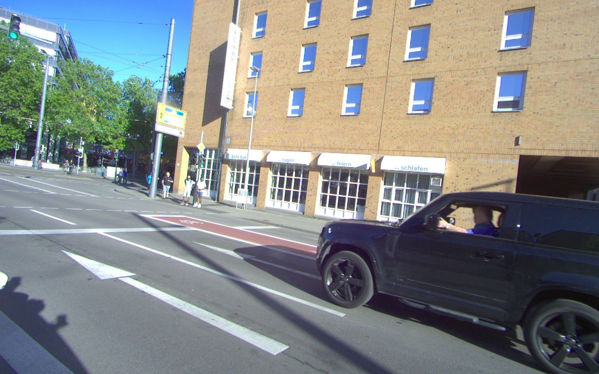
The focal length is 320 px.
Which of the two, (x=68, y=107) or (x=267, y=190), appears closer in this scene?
(x=267, y=190)

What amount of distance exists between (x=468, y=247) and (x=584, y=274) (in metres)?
1.10

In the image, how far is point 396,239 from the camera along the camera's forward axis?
438cm

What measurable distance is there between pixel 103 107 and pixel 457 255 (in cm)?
6669

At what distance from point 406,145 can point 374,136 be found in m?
1.87

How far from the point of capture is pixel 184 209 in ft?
56.9

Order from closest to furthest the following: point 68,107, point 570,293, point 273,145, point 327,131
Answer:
point 570,293 → point 327,131 → point 273,145 → point 68,107

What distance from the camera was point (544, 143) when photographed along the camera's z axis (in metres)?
13.5

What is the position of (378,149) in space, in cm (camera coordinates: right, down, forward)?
(435, -198, 1738)

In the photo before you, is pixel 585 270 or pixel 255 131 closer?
pixel 585 270

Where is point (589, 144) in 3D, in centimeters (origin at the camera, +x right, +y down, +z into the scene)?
(1181, -167, 1274)

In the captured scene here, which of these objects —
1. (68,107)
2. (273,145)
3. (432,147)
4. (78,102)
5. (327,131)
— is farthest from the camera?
(78,102)

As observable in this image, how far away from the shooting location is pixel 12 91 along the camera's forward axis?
46.6 meters

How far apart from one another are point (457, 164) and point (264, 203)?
469 inches

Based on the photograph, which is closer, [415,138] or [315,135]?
[415,138]

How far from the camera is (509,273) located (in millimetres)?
3594

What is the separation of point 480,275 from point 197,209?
16388mm

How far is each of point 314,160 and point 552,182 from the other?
1772cm

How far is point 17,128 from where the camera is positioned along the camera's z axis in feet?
178

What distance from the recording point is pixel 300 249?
9331 millimetres

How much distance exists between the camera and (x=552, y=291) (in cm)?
336

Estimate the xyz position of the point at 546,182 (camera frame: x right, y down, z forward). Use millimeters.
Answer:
(18051, -340, 22906)

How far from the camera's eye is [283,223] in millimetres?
15500
